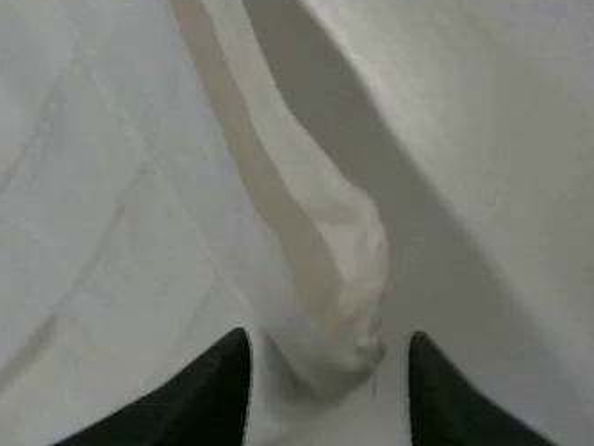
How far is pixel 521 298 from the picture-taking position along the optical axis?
0.240 meters

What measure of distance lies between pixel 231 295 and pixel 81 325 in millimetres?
63

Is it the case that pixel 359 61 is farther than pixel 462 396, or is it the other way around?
pixel 359 61

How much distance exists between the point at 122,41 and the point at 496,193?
145 mm

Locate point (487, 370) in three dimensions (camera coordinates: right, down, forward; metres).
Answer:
(0.068, 0.053, 0.244)

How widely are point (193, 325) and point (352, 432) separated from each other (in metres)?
0.072

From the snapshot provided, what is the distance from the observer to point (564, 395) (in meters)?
0.237

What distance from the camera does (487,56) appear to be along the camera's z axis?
0.782ft

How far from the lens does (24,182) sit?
0.915ft

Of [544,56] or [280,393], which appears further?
[280,393]

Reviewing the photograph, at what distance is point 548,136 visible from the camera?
23.4 cm

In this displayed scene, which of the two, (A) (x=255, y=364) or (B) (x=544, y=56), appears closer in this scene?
(B) (x=544, y=56)

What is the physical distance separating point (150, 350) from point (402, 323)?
97 millimetres

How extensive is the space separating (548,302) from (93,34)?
19.0 cm

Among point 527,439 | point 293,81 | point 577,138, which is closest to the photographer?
point 527,439

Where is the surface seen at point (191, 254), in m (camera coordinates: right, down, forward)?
(-0.039, 0.012, 0.263)

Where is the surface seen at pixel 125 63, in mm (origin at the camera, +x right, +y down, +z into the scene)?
(-62, -58, 262)

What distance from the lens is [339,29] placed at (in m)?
0.252

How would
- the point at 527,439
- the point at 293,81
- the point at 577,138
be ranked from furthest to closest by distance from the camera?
the point at 293,81 → the point at 577,138 → the point at 527,439

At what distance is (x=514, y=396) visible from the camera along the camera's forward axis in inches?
9.53

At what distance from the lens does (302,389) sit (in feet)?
0.850

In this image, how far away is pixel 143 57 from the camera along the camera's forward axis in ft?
0.848

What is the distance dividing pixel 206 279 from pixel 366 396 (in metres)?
0.074
